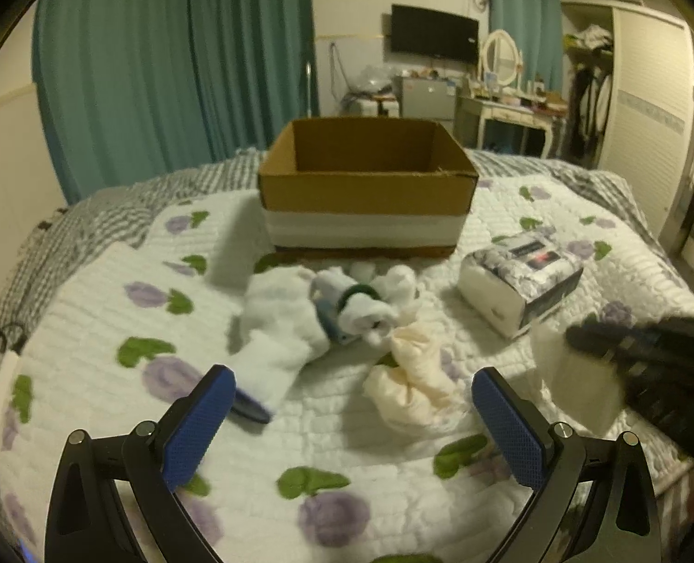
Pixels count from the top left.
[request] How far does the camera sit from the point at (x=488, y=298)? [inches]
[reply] Looking through the camera, the point at (x=488, y=298) is about 9.2in away.
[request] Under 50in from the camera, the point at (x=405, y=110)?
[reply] Nope.
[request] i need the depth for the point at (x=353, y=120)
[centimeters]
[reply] The camera sees the point at (x=353, y=120) at a depth of 36.7cm.
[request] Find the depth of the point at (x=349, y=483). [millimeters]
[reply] In this image, the depth of the point at (x=349, y=483) is roughly 153mm.
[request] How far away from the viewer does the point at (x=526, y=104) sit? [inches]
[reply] The point at (x=526, y=104) has a depth from the camera of 64.1in.
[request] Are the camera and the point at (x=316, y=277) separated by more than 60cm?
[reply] Nope.
